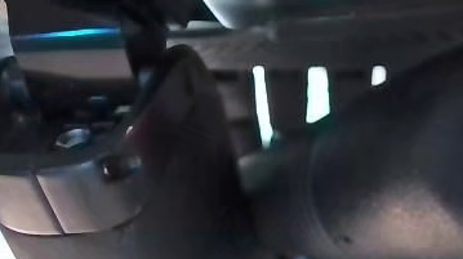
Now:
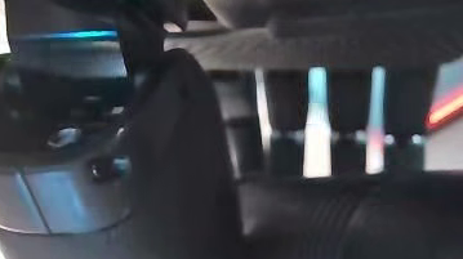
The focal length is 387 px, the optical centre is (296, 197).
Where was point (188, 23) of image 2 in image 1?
on the gripper
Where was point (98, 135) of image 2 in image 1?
on the gripper
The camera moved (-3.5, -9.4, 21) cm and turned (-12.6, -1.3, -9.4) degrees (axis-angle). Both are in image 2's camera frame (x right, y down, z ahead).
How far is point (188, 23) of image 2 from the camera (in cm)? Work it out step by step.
In image 1: it moves with the camera, so can't triangulate
Estimated depth ≈ 6.7 cm
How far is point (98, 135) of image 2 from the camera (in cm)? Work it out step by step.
In image 1: it moves with the camera, so can't triangulate
Estimated depth ≈ 5.2 cm
